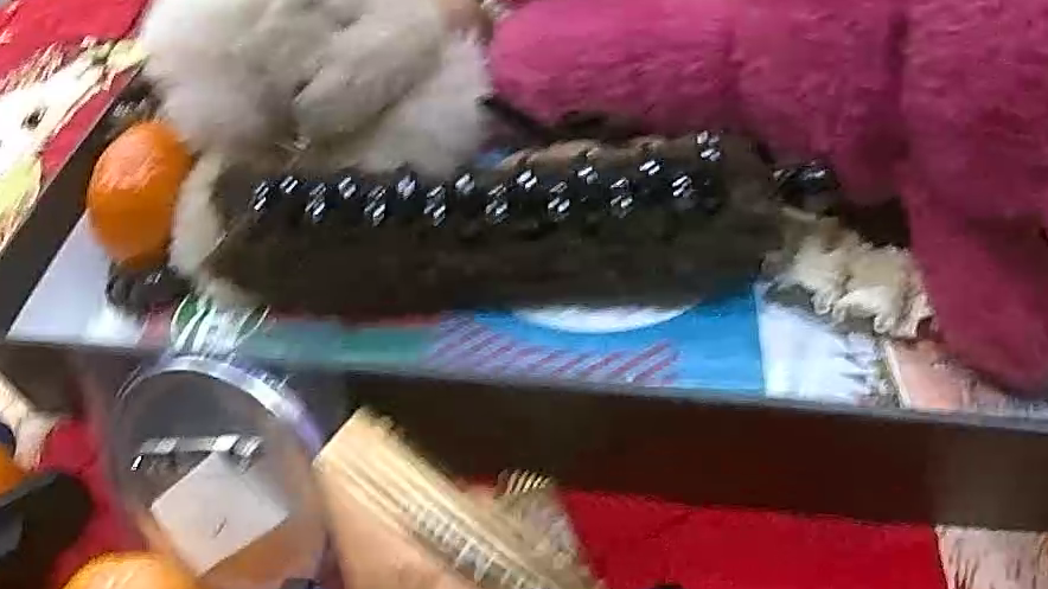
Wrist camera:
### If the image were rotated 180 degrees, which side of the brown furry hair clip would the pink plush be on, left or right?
left

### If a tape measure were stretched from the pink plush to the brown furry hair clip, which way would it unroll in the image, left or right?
left

